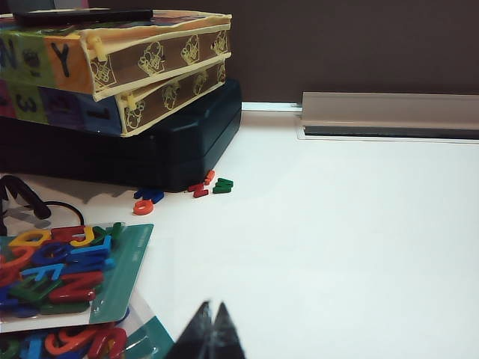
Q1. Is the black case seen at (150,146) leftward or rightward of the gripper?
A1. left

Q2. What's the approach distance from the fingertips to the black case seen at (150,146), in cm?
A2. 31.0

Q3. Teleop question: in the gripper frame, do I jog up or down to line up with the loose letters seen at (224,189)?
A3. down

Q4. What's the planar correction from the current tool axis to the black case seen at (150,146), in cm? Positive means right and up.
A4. (-10.9, -8.3)

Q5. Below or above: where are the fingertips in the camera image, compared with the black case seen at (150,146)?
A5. below

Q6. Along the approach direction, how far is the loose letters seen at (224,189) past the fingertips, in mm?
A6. 315

